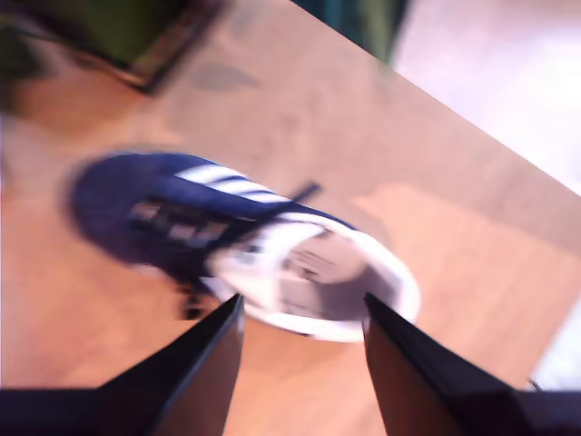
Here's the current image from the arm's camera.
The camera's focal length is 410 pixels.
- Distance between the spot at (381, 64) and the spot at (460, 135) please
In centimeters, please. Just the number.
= 9
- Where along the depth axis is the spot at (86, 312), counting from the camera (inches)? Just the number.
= 13
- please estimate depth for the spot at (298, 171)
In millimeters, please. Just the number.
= 353
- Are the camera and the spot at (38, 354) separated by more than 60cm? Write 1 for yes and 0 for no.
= 0
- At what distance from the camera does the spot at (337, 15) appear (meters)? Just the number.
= 0.37
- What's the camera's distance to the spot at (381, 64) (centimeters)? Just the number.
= 37
